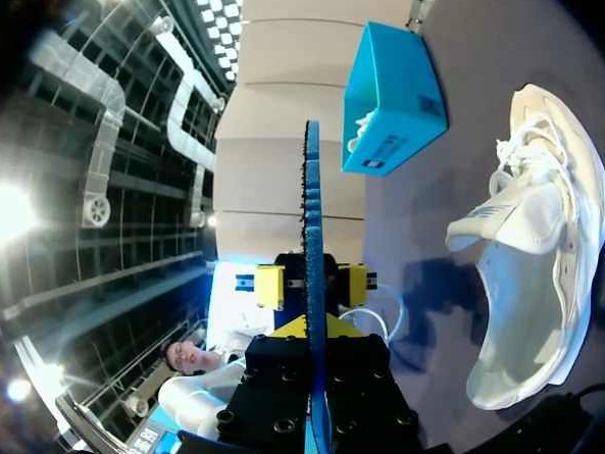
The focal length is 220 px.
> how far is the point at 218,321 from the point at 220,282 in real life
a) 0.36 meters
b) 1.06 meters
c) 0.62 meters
a) 0.36 meters
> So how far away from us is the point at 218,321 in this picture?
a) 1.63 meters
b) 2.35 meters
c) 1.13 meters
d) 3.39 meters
a) 1.63 meters
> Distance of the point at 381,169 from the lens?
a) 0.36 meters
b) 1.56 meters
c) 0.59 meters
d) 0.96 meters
c) 0.59 meters
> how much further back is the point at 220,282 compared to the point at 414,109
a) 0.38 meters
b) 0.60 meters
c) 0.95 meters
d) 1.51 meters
d) 1.51 meters
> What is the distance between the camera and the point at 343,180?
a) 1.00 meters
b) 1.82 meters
b) 1.82 meters
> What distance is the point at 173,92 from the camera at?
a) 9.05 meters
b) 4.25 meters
b) 4.25 meters
